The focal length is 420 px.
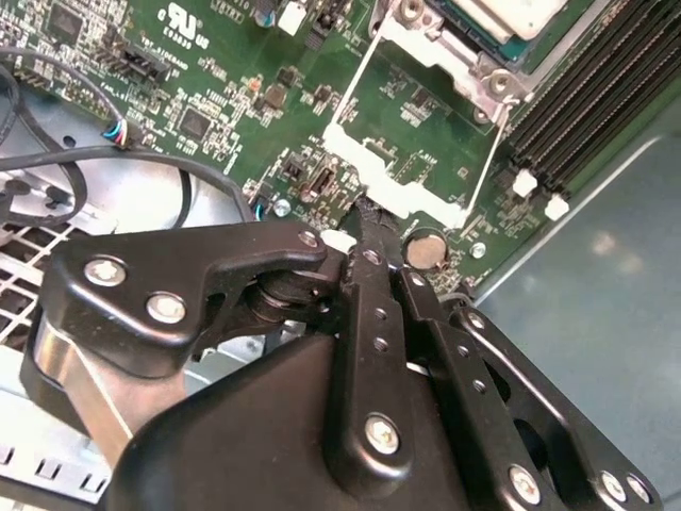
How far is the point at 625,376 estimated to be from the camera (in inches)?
8.14

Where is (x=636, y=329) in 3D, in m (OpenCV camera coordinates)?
(0.131, 0.033, 0.184)

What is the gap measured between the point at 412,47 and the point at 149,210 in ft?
0.492

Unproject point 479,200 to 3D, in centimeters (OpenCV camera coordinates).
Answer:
(6.7, -2.5, 20.2)

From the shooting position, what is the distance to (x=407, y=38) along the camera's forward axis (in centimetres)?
15.6

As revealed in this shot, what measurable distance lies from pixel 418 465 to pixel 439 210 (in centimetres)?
10.3

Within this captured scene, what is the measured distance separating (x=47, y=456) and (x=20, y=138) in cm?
13.8

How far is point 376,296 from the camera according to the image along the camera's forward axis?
3.87 inches

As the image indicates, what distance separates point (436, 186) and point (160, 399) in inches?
6.36

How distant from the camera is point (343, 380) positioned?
71mm

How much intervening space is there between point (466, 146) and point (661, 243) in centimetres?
8.4

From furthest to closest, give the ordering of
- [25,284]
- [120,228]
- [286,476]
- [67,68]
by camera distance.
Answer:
[120,228], [25,284], [67,68], [286,476]

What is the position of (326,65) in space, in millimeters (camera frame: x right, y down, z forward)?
(-5, -76, 170)

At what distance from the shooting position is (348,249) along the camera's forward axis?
12.8 centimetres

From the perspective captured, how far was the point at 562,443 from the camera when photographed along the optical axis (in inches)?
3.54

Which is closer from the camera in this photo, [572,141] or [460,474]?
[460,474]

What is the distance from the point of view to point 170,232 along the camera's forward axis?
0.086 m

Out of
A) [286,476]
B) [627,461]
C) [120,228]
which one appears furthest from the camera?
[120,228]

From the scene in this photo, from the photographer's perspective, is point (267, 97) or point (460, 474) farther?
point (267, 97)

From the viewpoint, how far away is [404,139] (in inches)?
7.33

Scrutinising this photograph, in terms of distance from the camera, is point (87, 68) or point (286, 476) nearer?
point (286, 476)

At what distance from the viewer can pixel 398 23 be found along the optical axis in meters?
0.155

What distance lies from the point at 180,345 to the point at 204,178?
0.467 feet
